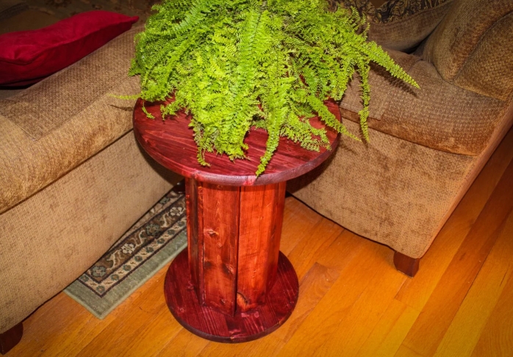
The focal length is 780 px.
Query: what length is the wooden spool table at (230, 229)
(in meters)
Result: About 0.580m.
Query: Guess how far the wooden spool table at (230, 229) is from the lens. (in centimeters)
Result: About 189.1cm.
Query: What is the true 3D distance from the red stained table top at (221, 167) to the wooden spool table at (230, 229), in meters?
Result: About 0.263m.
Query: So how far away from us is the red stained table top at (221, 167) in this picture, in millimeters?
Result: About 1673mm.
